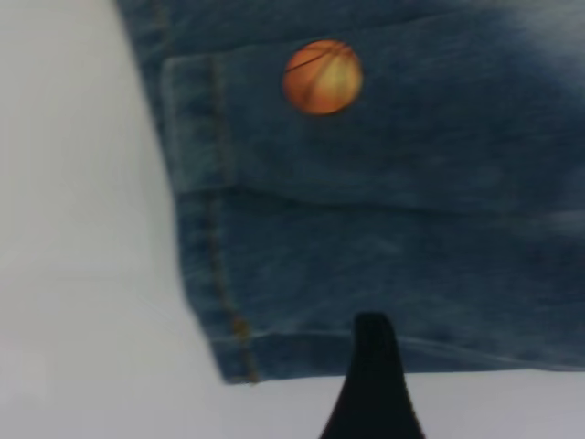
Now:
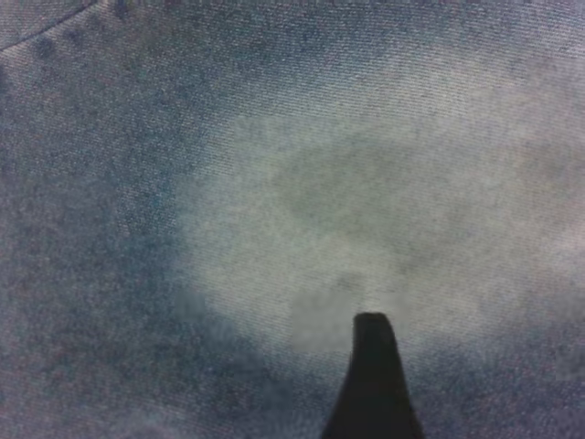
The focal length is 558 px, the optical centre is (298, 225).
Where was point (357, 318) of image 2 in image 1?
on the gripper
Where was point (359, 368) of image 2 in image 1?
on the gripper
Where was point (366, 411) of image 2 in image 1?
on the gripper
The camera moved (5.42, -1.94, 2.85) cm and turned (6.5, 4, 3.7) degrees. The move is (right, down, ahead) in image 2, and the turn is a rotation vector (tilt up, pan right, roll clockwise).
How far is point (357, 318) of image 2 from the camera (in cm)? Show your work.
Same point in image 1: it moves with the camera, so can't triangulate
Depth ≈ 12.3 cm
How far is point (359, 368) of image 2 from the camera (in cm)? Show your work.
Same point in image 1: it moves with the camera, so can't triangulate
Depth ≈ 10.1 cm
